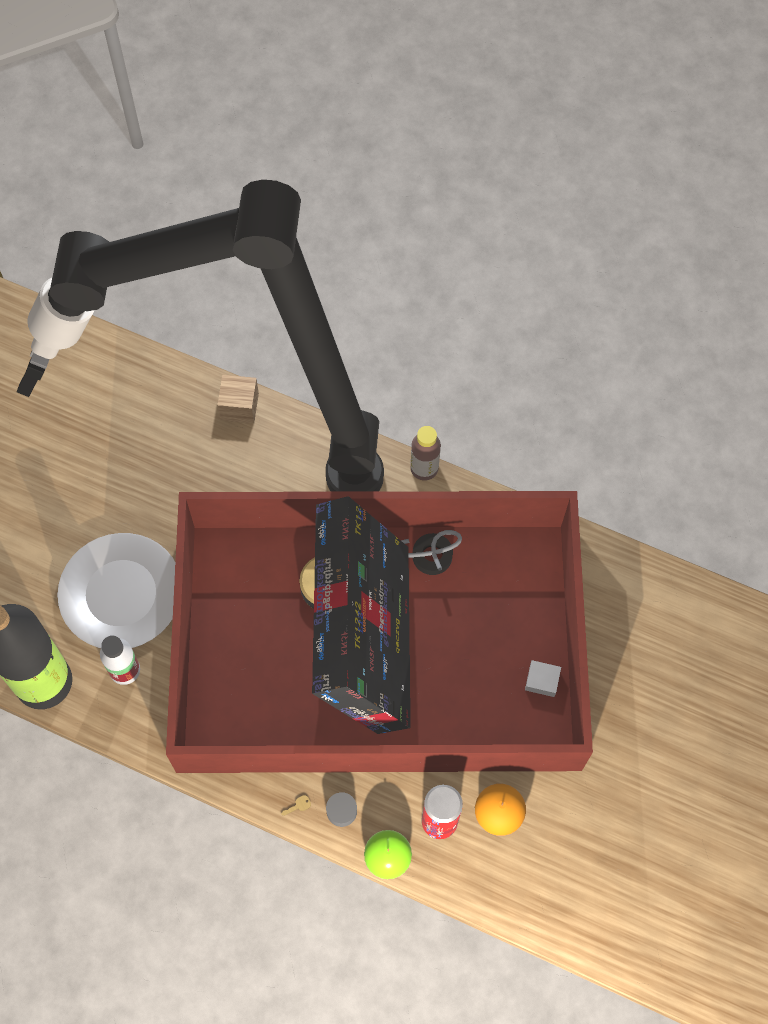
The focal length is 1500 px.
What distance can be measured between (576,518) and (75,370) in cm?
86.1

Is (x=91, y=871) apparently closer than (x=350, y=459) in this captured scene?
No

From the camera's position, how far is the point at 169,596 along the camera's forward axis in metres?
2.306

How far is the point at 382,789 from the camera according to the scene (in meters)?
2.207

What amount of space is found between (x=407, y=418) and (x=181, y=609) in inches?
49.51

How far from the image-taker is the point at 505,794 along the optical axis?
2139 mm

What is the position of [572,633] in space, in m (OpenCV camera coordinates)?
(0.281, 0.181, 2.232)

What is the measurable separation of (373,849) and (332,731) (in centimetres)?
20.1

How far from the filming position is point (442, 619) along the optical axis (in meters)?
2.304

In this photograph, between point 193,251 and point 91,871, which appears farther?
point 91,871

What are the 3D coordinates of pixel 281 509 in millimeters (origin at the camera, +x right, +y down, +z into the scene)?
(-157, -4, 2290)

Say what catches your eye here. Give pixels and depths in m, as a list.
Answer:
- bottle (425, 454): 2.311 m
- cube (238, 399): 2.387 m

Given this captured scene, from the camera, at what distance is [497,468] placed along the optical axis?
10.830 ft

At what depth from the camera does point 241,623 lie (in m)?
2.299

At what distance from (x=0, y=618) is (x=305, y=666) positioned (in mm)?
497

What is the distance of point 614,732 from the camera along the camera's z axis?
2242 millimetres

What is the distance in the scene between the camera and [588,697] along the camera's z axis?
2.138 meters

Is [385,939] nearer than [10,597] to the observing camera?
No
